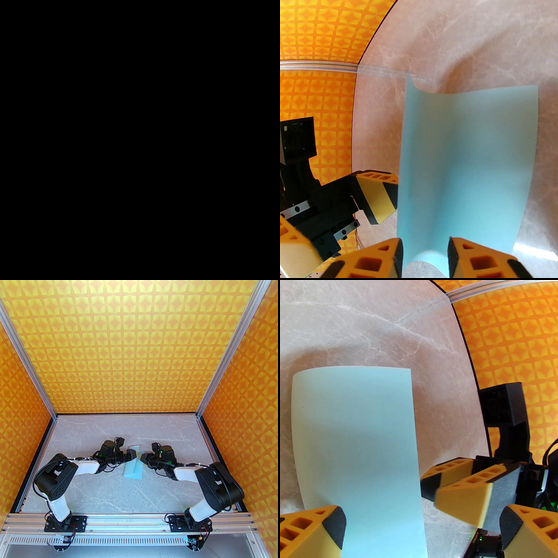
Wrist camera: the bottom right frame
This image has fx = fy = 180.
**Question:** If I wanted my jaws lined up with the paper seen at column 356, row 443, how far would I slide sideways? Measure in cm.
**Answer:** left by 2.9 centimeters

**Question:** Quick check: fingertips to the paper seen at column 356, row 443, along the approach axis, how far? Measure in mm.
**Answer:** 29 millimeters

